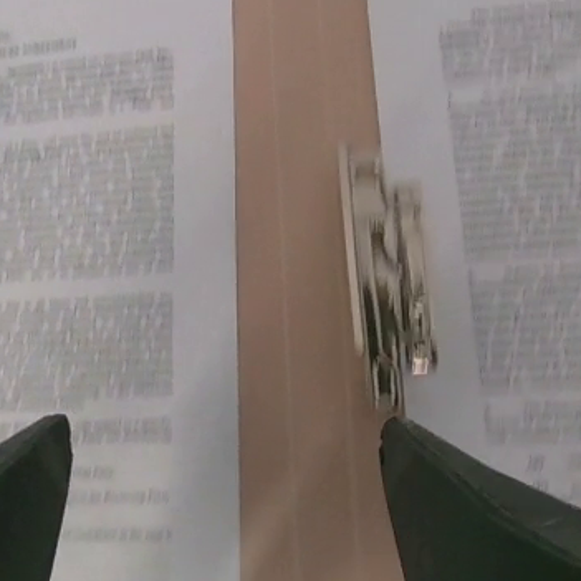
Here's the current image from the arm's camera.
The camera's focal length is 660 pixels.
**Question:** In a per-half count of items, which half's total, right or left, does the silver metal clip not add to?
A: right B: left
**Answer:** B

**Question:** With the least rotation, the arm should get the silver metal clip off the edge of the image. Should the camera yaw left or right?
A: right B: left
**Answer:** B

